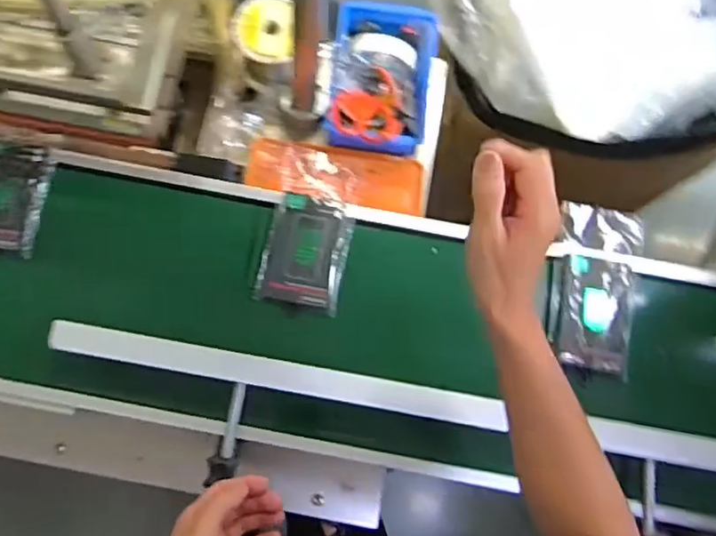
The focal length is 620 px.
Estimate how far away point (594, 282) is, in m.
0.730
